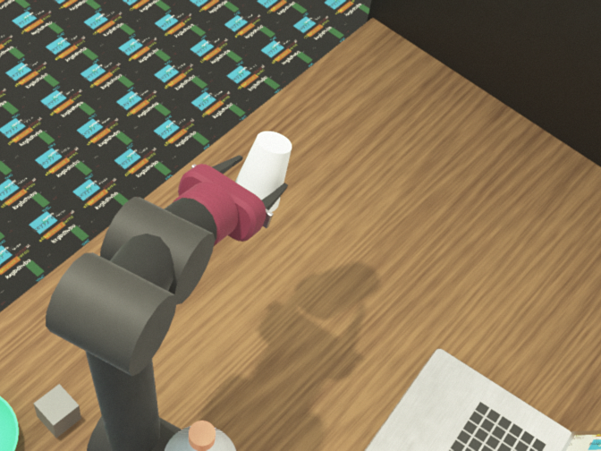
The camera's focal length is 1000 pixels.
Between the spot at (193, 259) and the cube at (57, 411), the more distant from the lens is the cube at (57, 411).
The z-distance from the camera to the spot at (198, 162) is 1.72 m.
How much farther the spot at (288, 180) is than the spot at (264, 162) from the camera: 0.46 m.
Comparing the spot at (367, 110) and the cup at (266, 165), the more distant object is the spot at (367, 110).
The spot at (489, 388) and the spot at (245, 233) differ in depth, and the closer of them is the spot at (245, 233).
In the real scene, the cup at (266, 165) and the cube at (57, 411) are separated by 0.46 m, point to point.
